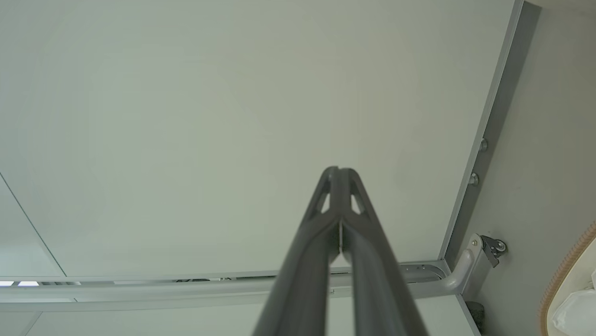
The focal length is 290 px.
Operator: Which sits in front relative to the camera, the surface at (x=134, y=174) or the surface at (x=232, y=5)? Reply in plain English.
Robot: Of the surface at (x=232, y=5) and the surface at (x=134, y=174), the one nearer the lens is the surface at (x=232, y=5).
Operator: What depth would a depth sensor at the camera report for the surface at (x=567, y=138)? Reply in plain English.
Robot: The depth at the surface at (x=567, y=138) is 48.9 centimetres.
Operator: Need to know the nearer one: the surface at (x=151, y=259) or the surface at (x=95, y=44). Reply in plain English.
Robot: Of the two, the surface at (x=151, y=259) and the surface at (x=95, y=44), the one nearest the camera is the surface at (x=95, y=44).
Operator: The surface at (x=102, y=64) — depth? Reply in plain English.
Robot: The surface at (x=102, y=64) lies at roughly 59.7 centimetres from the camera.
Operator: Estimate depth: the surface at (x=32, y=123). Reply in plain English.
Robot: The depth of the surface at (x=32, y=123) is 66.5 centimetres.
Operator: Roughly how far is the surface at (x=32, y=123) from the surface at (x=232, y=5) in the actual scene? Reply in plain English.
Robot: The actual distance between the surface at (x=32, y=123) and the surface at (x=232, y=5) is close to 51.0 centimetres.
